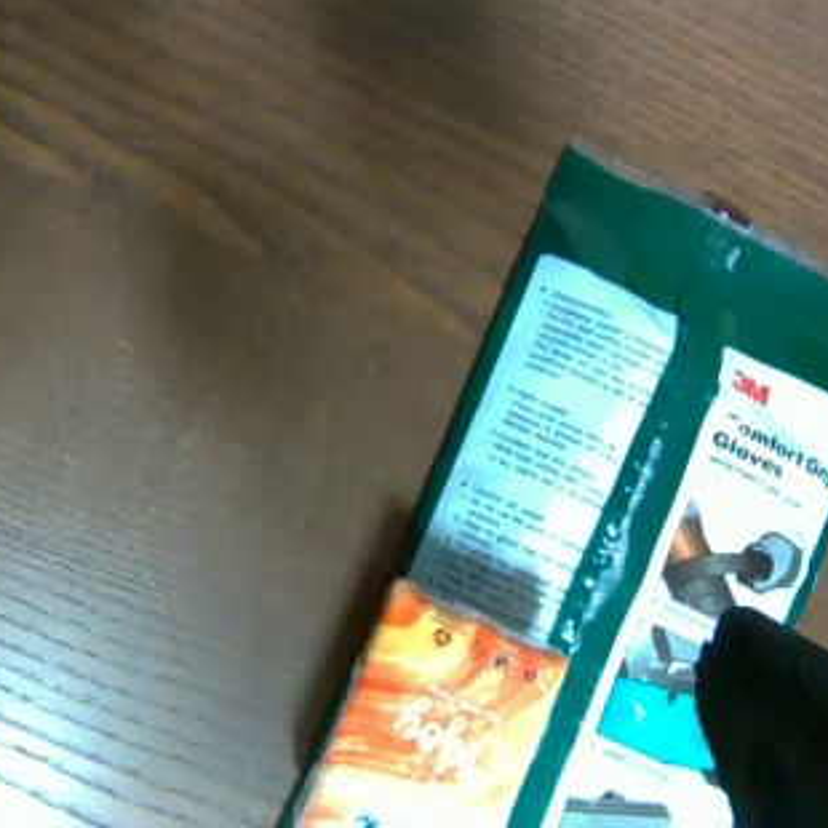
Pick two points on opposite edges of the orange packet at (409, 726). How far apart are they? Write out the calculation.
True span ≈ 5.2 cm
Opposite edges: (346, 700), (525, 776)
Apparent span = √((525 − 346)² + (776 − 700)²) = 194 px
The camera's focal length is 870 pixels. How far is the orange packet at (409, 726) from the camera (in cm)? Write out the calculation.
Depth = focal length × true span / apparent span = 870 × 5.2 / 194 = 23.3 cm
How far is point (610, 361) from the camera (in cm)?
28.2
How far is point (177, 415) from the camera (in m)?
0.270
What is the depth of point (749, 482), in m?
0.283
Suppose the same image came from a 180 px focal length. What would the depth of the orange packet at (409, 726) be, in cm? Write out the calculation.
Depth = focal length × true span / apparent span = 180 × 5.2 / 194 = 4.8 cm
